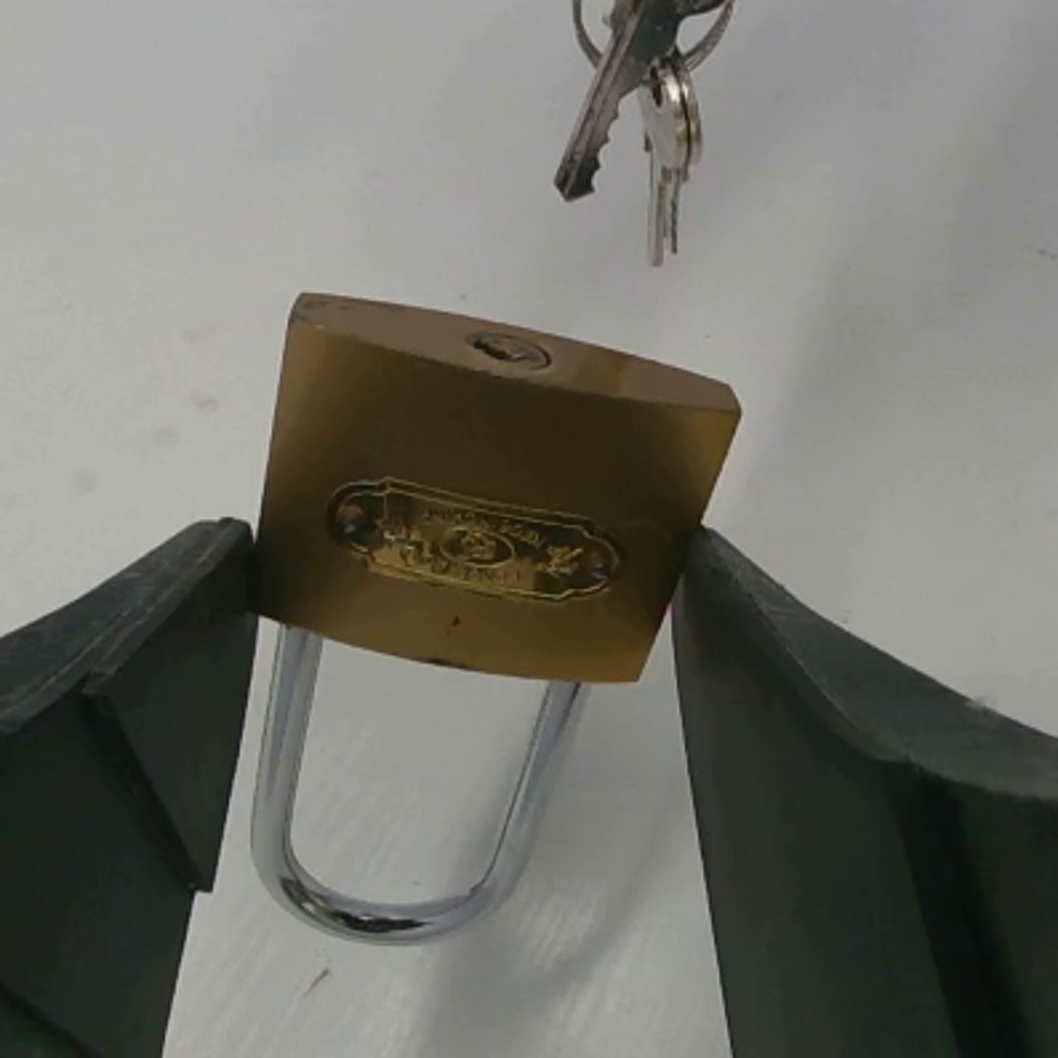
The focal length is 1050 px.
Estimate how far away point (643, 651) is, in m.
0.14
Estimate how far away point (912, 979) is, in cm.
6.5
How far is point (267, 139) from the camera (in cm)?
41.5
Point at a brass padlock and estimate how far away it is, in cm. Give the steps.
Location: (489, 491)
Edges: (272, 450), (688, 543)
Size in the image = sqrt((688 - 272)^2 + (543 - 450)^2) = 426 px
True size ≈ 5.3 cm
Distance from the camera = focal length * true size / size in the image = 1050 * 5.3 / 426 = 13.1 cm
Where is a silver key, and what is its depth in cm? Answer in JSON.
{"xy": [664, 99], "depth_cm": 14.4}
